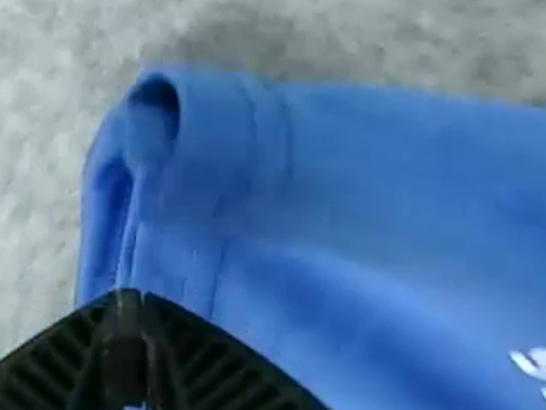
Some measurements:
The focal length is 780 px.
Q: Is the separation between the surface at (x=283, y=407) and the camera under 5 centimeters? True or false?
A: False
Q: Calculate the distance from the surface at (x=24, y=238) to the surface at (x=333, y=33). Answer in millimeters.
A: Just about 68 millimeters.
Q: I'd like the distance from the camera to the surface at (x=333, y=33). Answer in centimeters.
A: Roughly 13.1 centimeters from the viewpoint.
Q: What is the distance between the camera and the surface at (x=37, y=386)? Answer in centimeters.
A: 10.5 centimeters, roughly.
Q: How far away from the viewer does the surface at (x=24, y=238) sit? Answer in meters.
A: Around 0.144 meters.
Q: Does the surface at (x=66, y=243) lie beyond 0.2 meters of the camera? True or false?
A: False
